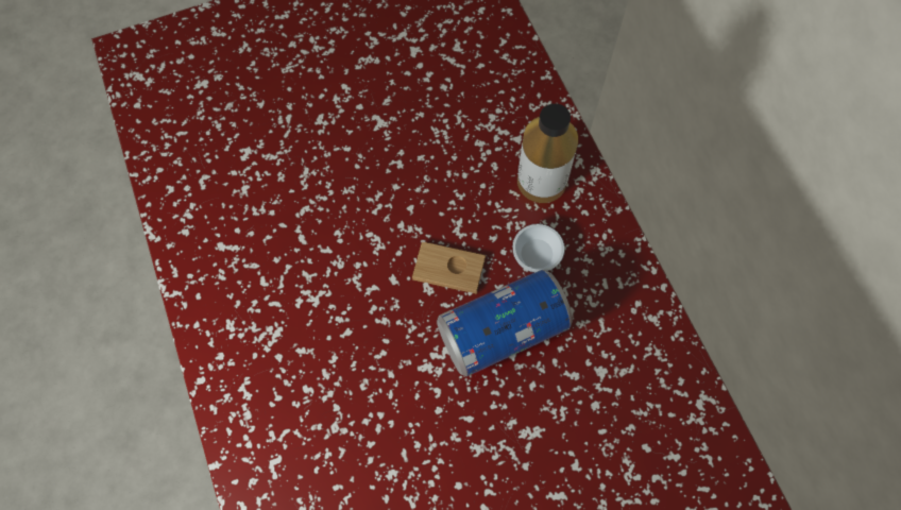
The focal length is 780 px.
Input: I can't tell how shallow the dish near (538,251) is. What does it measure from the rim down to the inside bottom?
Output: 1.7 cm
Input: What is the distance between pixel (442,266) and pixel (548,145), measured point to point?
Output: 17.2 cm
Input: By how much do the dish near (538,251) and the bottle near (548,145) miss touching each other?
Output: 3.5 cm
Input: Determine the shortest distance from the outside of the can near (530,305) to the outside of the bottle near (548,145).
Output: 9.4 cm
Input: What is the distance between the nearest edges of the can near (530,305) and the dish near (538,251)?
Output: 0.8 cm
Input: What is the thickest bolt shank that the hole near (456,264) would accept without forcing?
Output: 2.1 cm
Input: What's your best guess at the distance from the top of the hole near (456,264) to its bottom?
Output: 0.6 cm
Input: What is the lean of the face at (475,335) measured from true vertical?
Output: 76°
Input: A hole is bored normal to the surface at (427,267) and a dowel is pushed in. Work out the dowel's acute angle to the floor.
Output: 90°
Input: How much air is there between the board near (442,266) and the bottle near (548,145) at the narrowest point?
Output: 8.6 cm
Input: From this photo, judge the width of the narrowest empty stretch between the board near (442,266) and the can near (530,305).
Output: 2.2 cm
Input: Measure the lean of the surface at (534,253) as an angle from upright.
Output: 90°
